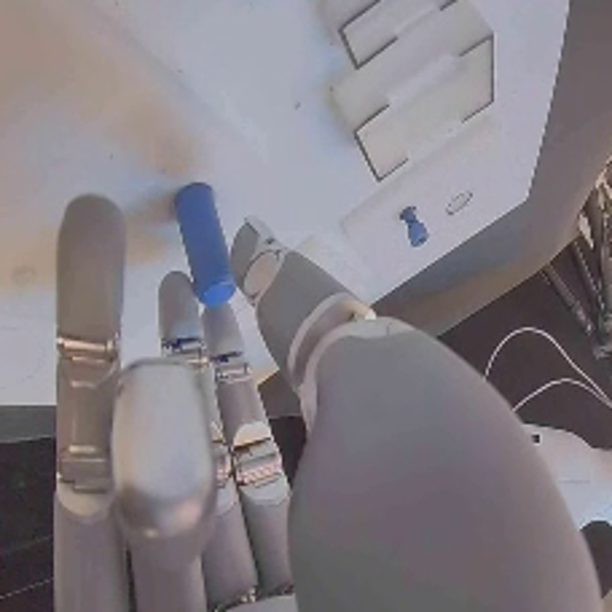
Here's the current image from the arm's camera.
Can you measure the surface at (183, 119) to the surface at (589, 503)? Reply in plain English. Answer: The distance from the surface at (183, 119) to the surface at (589, 503) is 462 millimetres.
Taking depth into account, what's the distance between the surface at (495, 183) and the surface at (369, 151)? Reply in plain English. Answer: The surface at (495, 183) and the surface at (369, 151) are 168 millimetres apart.
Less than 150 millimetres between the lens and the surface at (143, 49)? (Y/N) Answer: Y
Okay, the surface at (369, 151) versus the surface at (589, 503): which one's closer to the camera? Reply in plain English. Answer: Of the two, the surface at (369, 151) and the surface at (589, 503), the one nearest the camera is the surface at (369, 151).
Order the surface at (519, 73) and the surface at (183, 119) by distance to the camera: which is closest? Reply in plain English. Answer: Looking at the surface at (519, 73) and the surface at (183, 119), the camera sits closer to the surface at (183, 119).
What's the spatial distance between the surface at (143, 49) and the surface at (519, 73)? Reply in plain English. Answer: A string stretched from the surface at (143, 49) to the surface at (519, 73) would measure 186 millimetres.
